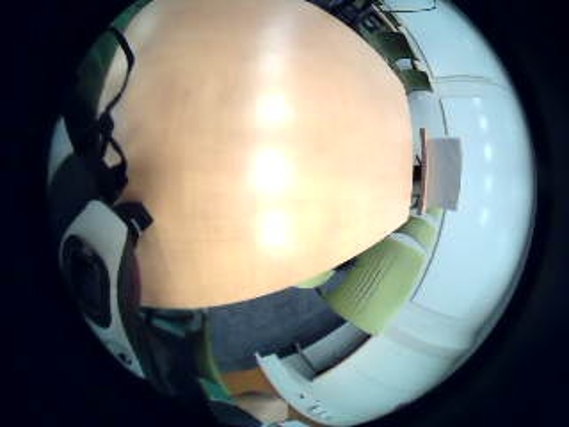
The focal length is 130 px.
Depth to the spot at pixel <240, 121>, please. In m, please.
Depth: 0.075 m.
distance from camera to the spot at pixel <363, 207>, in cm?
16.0 cm.
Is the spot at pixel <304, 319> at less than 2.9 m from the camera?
Yes.
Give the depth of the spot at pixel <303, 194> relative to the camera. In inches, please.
That's 4.3 in.
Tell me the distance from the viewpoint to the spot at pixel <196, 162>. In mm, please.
Its depth is about 66 mm.
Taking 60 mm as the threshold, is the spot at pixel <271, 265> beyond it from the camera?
Yes.
